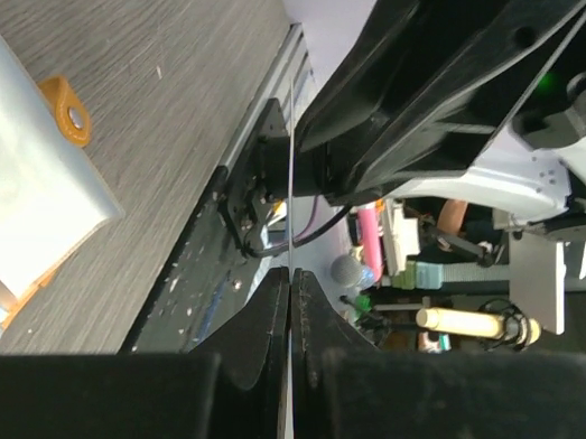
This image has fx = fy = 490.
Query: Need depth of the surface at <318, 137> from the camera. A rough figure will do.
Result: Roughly 7 inches from the viewpoint.
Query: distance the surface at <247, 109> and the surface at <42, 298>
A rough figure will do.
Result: Roughly 12 inches.
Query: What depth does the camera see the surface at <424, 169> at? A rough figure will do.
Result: The surface at <424, 169> sits about 8 inches away.
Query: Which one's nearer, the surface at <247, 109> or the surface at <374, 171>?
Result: The surface at <374, 171> is the nearer one.
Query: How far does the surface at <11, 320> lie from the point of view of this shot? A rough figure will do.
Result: I'd say 8 inches.
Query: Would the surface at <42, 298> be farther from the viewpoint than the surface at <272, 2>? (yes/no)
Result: no
